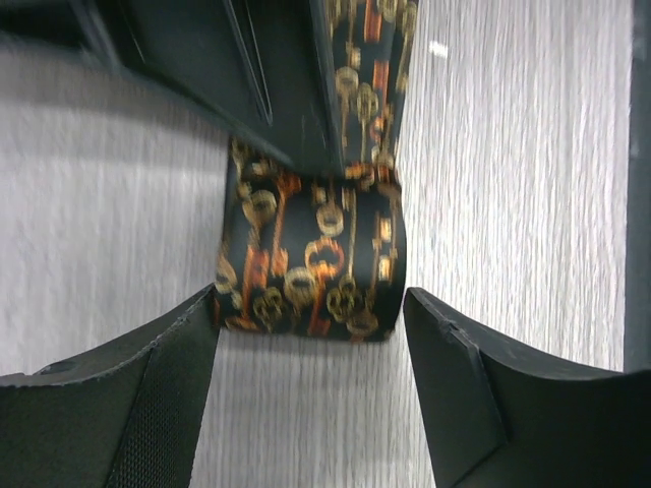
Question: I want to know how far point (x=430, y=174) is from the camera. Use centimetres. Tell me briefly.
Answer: From the lens, point (x=430, y=174) is about 17.1cm away.

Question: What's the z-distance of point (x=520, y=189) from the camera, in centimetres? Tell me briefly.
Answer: From the lens, point (x=520, y=189) is about 17.7cm away.

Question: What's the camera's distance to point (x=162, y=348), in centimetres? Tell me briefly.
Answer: The range from the camera to point (x=162, y=348) is 9.1cm.

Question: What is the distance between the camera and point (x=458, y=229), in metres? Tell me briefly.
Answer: The camera is separated from point (x=458, y=229) by 0.172m.

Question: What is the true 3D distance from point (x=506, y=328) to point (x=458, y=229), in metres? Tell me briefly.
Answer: Measured point to point, point (x=506, y=328) and point (x=458, y=229) are 0.048m apart.

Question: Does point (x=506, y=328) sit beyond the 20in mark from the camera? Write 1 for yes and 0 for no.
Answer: 0

